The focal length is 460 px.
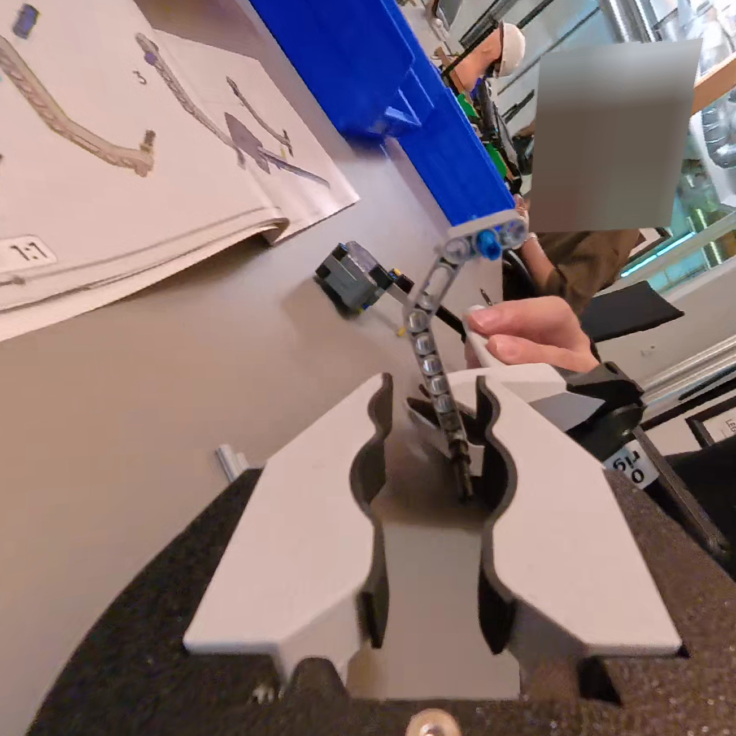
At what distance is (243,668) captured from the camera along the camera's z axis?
0.059 m

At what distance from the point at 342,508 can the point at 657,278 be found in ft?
17.935

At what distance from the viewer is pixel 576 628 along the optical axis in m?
0.057

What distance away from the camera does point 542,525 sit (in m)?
0.075

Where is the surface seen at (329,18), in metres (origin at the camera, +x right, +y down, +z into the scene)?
(-0.028, -0.315, 0.480)

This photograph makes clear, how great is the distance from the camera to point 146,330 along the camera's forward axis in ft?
0.607

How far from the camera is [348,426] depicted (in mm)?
109

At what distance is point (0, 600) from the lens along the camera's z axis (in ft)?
0.360

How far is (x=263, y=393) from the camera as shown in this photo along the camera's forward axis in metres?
0.212

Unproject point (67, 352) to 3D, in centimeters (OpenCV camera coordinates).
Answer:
(-9.0, -0.2, 15.8)

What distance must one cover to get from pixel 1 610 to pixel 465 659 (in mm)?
192

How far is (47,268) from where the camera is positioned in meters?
0.167

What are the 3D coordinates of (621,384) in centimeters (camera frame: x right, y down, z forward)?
(12.2, 0.9, 20.2)

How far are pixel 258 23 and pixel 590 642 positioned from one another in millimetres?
572

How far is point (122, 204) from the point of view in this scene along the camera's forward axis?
0.641ft
